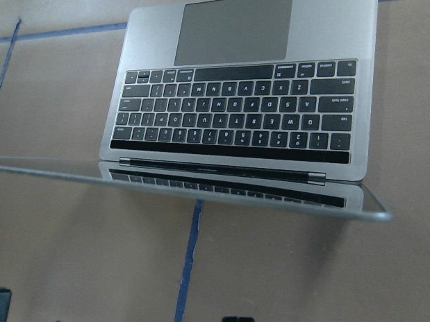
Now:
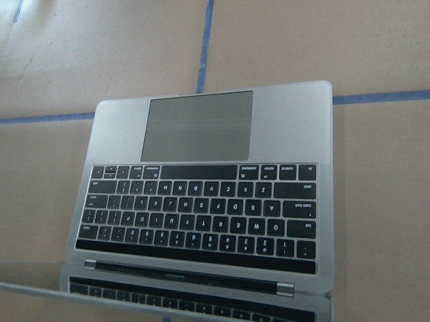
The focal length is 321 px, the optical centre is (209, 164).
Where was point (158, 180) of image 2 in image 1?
[192, 82]
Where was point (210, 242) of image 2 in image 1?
[242, 138]
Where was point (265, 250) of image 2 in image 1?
[298, 143]
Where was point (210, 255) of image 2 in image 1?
[242, 150]
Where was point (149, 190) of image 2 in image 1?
[182, 92]
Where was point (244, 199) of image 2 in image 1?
[278, 97]
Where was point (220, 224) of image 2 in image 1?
[253, 121]
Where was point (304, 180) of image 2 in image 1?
[343, 75]
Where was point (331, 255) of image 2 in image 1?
[365, 146]
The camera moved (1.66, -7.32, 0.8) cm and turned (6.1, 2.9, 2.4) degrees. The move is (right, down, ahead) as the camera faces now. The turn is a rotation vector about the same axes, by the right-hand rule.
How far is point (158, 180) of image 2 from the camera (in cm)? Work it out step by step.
In image 1: (192, 82)
Lens distortion: small
With the camera's turn undone = (192, 82) rotated by (-6.1, -2.9, -2.4) degrees = (174, 118)
Shift in y = 118 - 180 = -62 px
Pixels from centre = 118 - 164 = -46 px
Depth = (focal length * move down - pixels from centre * move ahead) / shift = (321 * (-7.32) - (-46) * 0.8) / (-62) = (-2349.72 - (-36.8)) / (-62) = -2312.92 / (-62) = 37.3 cm
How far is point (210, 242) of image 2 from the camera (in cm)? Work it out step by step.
In image 1: (242, 138)
Lens distortion: small
With the camera's turn undone = (242, 138) rotated by (-6.1, -2.9, -2.4) degrees = (225, 171)
Shift in y = 171 - 242 = -71 px
Pixels from centre = 171 - 164 = 7 px
Depth = (focal length * move down - pixels from centre * move ahead) / shift = (321 * (-7.32) - 7 * 0.8) / (-71) = (-2349.72 - 5.6) / (-71) = -2355.32 / (-71) = 33.2 cm
